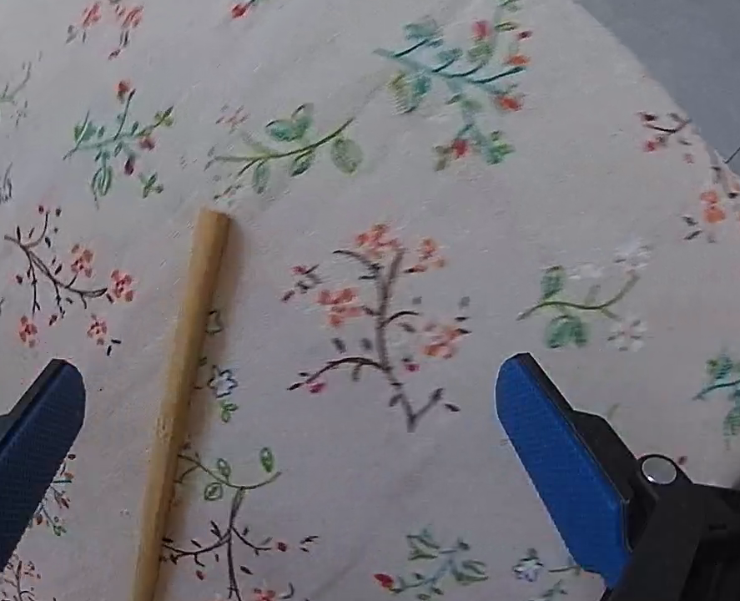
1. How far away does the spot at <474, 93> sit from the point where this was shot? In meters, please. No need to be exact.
0.14m
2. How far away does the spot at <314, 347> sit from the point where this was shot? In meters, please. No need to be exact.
0.14m
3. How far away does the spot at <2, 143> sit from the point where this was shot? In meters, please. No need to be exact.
0.15m
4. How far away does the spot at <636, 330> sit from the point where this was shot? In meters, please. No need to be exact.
0.13m
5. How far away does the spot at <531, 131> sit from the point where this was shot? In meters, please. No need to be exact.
0.13m
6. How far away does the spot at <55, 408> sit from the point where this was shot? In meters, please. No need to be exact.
0.09m
